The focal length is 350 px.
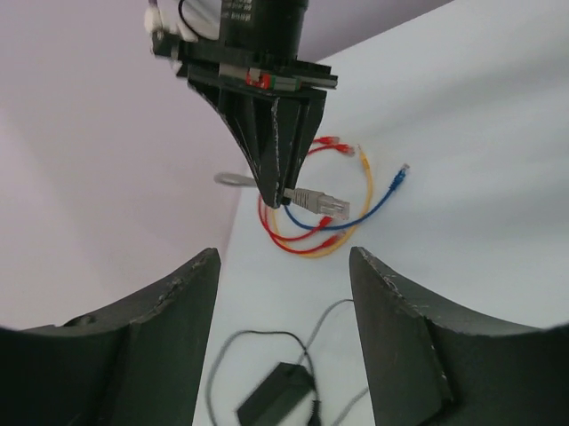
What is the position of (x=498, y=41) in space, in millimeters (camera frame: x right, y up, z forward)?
(310, 249, 507)

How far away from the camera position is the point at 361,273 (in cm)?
13.1

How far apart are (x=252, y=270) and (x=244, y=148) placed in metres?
0.43

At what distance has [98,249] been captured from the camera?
54.3cm

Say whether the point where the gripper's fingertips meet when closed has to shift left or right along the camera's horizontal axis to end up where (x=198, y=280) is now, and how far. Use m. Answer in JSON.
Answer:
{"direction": "left", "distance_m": 0.028}

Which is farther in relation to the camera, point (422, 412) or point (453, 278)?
point (453, 278)

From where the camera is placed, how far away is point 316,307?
536 mm

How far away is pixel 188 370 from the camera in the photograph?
0.11m

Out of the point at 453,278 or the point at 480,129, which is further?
the point at 480,129

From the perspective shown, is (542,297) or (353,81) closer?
(542,297)

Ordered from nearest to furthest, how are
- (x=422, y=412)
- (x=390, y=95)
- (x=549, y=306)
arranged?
(x=422, y=412) < (x=549, y=306) < (x=390, y=95)

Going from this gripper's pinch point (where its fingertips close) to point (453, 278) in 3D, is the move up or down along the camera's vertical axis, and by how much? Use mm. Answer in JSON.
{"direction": "down", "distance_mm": 65}

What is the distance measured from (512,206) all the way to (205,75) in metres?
0.38

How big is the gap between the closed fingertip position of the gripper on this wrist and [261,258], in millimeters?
511

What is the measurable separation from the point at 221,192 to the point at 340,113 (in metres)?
0.29

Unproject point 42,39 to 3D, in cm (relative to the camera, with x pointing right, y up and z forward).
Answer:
(-35.8, 25.2, 51.0)

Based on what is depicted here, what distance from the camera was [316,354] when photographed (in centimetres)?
50.6

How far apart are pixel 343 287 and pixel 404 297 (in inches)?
17.39

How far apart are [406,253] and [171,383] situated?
17.03 inches

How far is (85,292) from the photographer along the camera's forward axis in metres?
0.52

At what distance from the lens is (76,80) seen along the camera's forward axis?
1.771 feet

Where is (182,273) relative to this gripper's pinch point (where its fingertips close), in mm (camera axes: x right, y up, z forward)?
(-32, -3, -35)

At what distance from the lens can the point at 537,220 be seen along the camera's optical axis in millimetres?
392

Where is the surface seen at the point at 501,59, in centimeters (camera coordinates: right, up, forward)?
(30.7, 21.7, 49.4)

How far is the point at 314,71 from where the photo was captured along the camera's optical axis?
22.7 centimetres

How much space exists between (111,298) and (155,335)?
0.54 metres

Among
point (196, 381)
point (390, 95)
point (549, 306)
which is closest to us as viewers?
point (196, 381)
